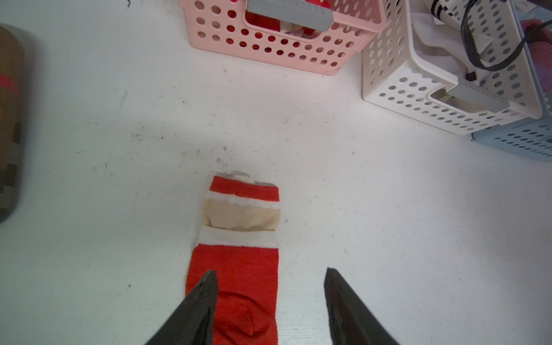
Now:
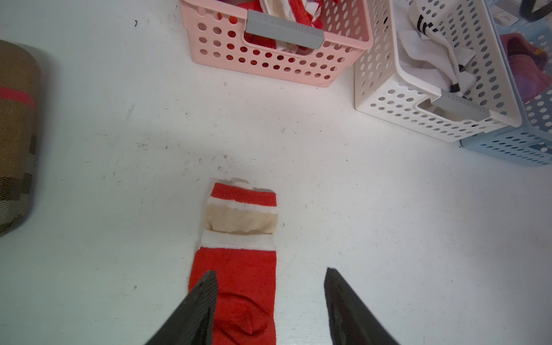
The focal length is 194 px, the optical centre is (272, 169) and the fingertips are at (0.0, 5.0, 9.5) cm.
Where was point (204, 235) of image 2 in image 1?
[202, 231]
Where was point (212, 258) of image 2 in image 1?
[210, 256]
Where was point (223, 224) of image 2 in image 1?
[222, 220]
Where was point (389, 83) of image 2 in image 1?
[401, 70]
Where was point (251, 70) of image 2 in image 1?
[252, 55]
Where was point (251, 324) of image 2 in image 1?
[252, 324]
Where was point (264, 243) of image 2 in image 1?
[266, 240]
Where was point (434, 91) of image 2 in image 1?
[451, 79]
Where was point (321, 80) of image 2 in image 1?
[327, 67]
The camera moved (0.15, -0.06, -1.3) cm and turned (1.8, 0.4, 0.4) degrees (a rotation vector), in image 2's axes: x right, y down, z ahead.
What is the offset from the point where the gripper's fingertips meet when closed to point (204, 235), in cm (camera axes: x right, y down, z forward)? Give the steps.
Match in image 1: (202, 231)
Lens distortion: small
Without the rotation = (202, 231) rotated by (-1.8, -0.4, -0.4) degrees = (200, 238)
Parallax in x = 200 - 204 = -4 px, too small to triangulate
Depth: about 18.7 cm
Right of the camera: about -6.6 cm
Down from the camera: about 5.9 cm
From the fingertips = (right, down, depth) - fingertips = (-6.6, 5.9, 18.7) - (0.0, 5.0, 9.5) = (-6.6, 0.9, 9.2) cm
Between the fingers? no
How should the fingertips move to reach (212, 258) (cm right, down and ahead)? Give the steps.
Match in image 1: (210, 256)
Lens distortion: small
Without the rotation = (210, 256) rotated by (-1.8, -0.4, -0.4) degrees = (208, 264)
Parallax in y = 264 - 258 = 6 px, too small to triangulate
Depth: about 18.5 cm
Right of the camera: about -5.8 cm
Down from the camera: about 8.0 cm
From the fingertips = (right, down, depth) - fingertips = (-5.8, 8.0, 18.5) - (0.0, 5.0, 9.5) = (-5.8, 3.0, 9.0) cm
Between the fingers? no
